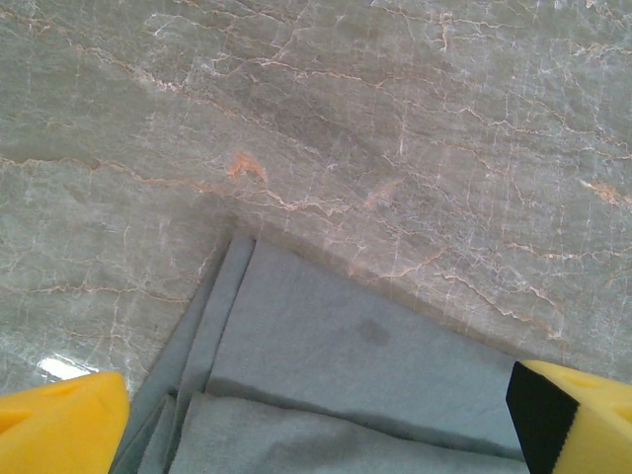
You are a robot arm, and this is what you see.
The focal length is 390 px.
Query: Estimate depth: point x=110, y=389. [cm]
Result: 8.6 cm
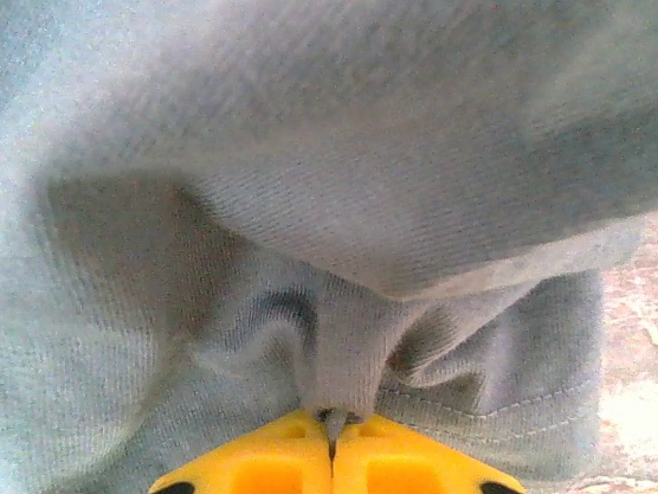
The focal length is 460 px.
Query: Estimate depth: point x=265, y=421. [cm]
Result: 9.0 cm
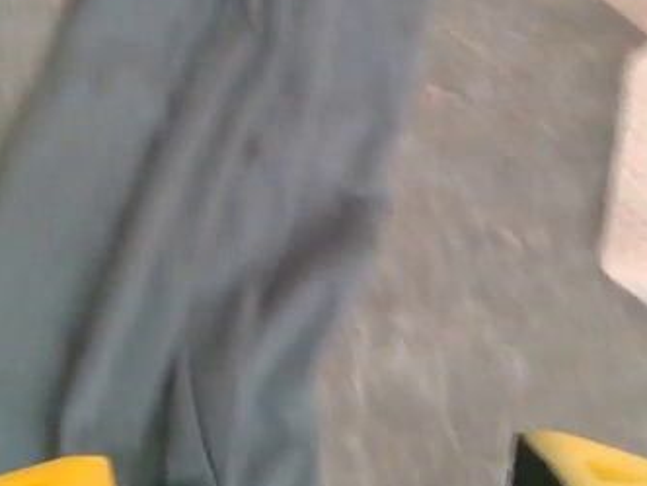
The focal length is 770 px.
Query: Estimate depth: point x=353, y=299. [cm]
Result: 41.2 cm
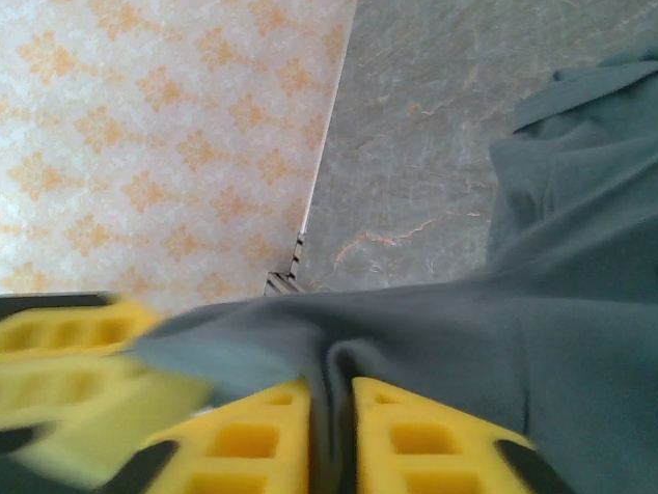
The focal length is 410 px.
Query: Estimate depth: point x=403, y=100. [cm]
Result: 45.4 cm
